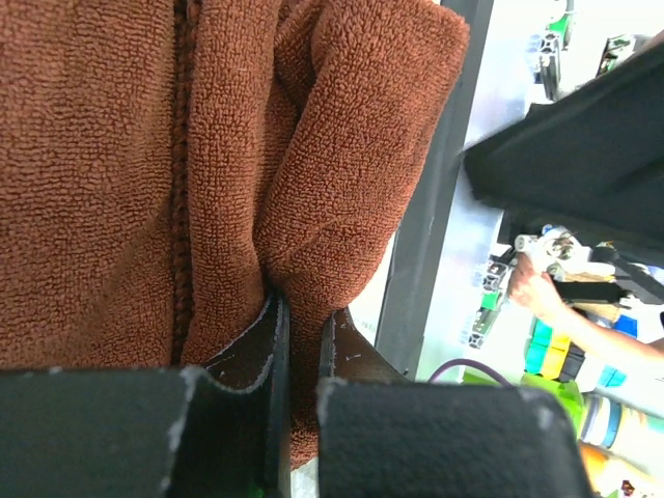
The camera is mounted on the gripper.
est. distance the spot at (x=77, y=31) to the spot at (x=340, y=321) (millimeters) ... 88
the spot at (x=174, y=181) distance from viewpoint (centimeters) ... 10.4
